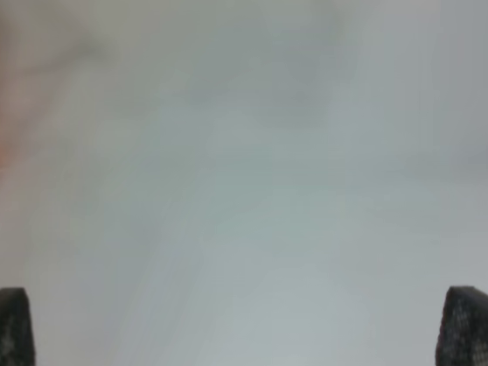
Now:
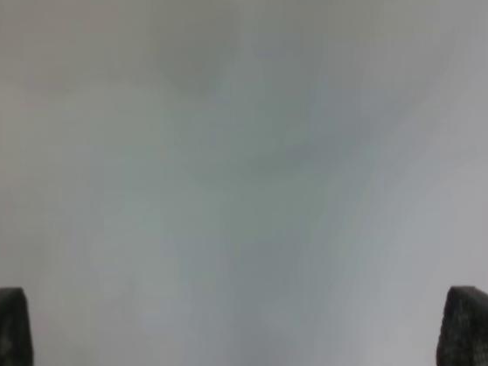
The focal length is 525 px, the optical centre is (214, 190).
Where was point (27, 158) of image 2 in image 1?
[167, 335]
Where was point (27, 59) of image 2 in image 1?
[189, 225]
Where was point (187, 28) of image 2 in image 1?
[402, 227]
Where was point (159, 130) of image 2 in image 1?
[339, 338]
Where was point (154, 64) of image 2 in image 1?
[348, 261]
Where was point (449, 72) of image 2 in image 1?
out of view
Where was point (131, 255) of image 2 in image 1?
out of view
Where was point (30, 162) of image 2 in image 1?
[169, 340]
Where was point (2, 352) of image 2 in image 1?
on the gripper
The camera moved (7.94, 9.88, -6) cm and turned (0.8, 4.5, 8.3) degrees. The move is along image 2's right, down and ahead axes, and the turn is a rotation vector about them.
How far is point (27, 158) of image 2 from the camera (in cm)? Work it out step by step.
Same point in image 1: (167, 335)
Lens distortion: small
Without the rotation = (167, 335) rotated by (-0.8, -4.5, -8.3) degrees = (147, 353)
Parallax in y = 353 - 158 = 195 px
Pixels from centre = 353 - 190 = 163 px
Depth = (focal length * move down - pixels from centre * move ahead) / parallax = (525 * 9.88 - 163 * (-6)) / 195 = (5187 - (-978)) / 195 = 6165 / 195 = 31.6 cm
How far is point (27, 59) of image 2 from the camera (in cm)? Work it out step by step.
Same point in image 1: (189, 225)
Lens distortion: small
Without the rotation = (189, 225) rotated by (-0.8, -4.5, -8.3) degrees = (153, 239)
Parallax in y = 239 - 59 = 180 px
Pixels from centre = 239 - 190 = 49 px
Depth = (focal length * move down - pixels from centre * move ahead) / parallax = (525 * 9.88 - 49 * (-6)) / 180 = (5187 - (-294)) / 180 = 5481 / 180 = 30.4 cm
